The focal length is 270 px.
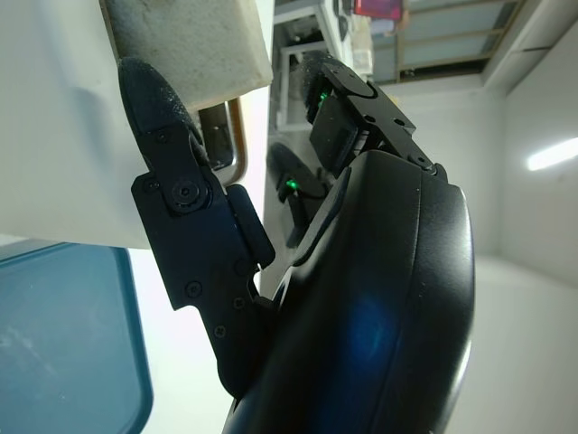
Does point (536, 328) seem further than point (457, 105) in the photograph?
No

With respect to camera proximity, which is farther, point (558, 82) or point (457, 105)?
point (457, 105)

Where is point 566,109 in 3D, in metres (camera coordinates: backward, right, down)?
(-3.040, 3.359, -1.192)

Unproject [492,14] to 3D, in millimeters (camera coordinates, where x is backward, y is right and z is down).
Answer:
(-3489, 2838, -2615)

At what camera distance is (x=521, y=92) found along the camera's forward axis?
388.2 cm

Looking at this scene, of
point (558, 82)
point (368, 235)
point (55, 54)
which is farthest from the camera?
point (558, 82)

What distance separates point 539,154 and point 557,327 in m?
2.141

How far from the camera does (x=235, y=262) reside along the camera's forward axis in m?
0.074

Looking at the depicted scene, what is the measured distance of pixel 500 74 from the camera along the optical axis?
406.1 centimetres

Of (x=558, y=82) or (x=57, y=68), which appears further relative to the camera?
(x=558, y=82)

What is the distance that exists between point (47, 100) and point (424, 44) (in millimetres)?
5352

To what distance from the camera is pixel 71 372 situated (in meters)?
0.244

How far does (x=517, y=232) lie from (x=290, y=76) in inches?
144.00

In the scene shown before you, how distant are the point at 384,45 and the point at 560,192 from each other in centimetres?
314.0

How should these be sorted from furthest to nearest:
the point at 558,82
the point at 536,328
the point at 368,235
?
the point at 558,82, the point at 536,328, the point at 368,235

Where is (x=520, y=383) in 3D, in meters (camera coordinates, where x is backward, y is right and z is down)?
(-2.612, 2.410, 1.710)

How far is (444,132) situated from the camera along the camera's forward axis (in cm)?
432.5

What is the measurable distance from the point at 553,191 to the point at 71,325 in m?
4.522

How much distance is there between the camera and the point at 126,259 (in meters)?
0.288

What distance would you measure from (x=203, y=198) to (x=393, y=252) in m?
0.051

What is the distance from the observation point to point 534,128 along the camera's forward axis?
3.556 meters

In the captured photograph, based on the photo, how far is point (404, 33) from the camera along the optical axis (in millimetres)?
4045

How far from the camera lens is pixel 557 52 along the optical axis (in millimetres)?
3232
